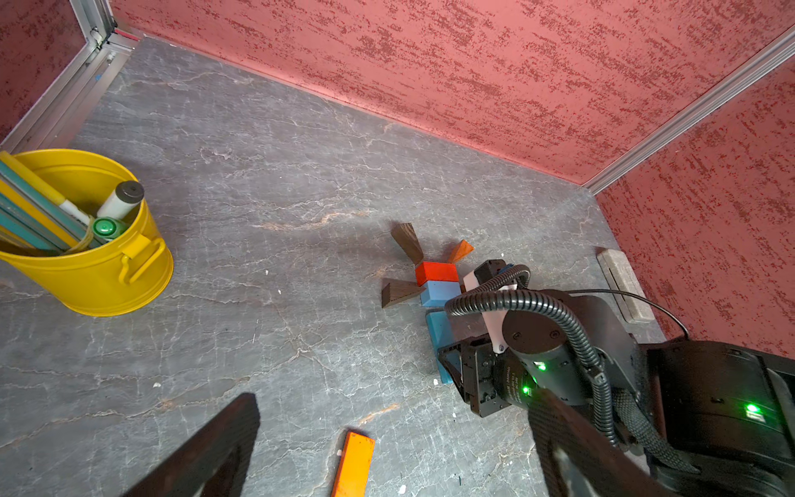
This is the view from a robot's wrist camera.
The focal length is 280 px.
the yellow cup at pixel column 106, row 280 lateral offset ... 235 mm to the left
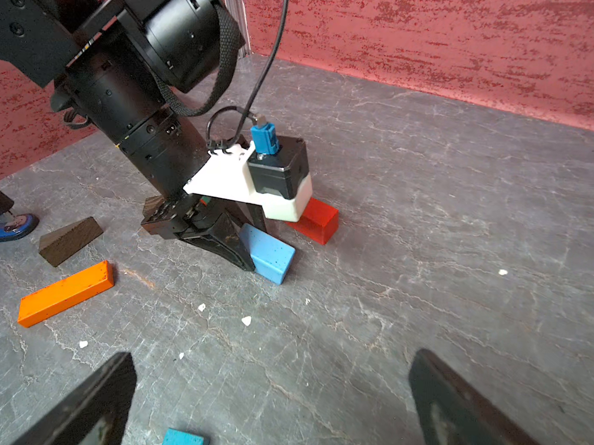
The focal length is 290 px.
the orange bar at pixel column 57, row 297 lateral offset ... 221 mm to the left
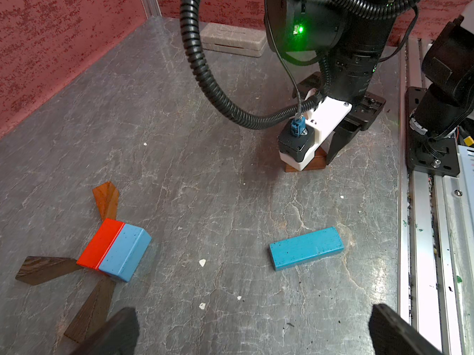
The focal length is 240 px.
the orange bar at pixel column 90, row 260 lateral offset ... 196 mm to the left
